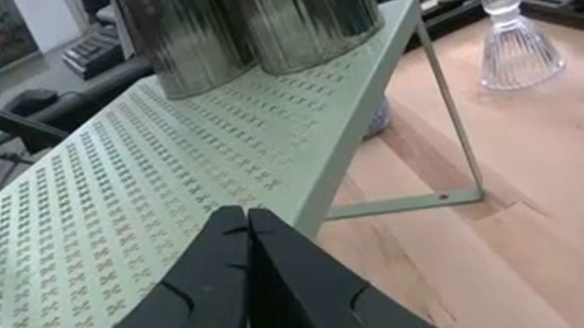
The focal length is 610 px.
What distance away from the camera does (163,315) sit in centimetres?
6.6

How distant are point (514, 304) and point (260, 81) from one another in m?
0.184

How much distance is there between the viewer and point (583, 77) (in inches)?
22.11

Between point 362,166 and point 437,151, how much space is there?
0.064 m

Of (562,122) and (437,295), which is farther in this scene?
(562,122)

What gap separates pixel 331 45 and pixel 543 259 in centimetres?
17.4

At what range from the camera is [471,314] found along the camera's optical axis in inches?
14.19

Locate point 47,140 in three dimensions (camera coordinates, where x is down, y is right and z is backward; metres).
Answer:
(-0.030, -0.321, -0.757)

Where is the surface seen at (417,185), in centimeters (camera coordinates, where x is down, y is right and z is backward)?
(1.6, 9.4, -49.6)

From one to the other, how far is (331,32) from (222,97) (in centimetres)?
7.1

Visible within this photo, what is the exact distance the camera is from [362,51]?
1.100 feet

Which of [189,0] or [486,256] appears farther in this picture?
[486,256]

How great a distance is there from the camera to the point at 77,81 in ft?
3.718

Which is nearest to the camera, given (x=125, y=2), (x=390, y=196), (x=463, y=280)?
(x=125, y=2)

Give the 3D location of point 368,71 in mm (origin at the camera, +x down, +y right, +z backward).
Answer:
(-44, 35, -298)

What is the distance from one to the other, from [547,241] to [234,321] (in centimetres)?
36.2

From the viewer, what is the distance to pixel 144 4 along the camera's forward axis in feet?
1.138

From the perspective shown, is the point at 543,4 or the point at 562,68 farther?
the point at 543,4

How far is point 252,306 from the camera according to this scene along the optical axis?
92mm

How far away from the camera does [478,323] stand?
0.353 metres

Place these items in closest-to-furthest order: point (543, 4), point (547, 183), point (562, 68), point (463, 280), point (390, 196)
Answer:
point (463, 280)
point (547, 183)
point (390, 196)
point (562, 68)
point (543, 4)

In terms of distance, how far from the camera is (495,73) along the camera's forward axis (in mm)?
607

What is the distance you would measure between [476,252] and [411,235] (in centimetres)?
5.0
